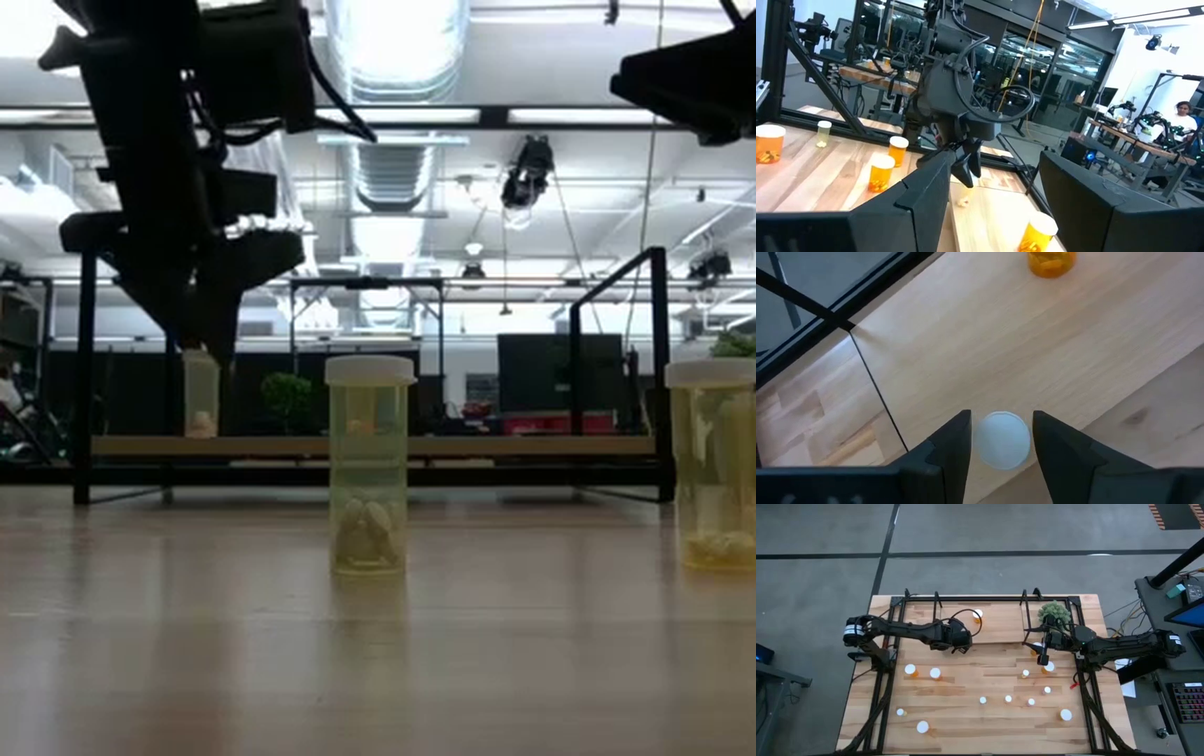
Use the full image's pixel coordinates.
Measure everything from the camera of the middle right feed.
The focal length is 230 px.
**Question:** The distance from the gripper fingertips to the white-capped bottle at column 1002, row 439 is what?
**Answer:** Approximately 0.011 m

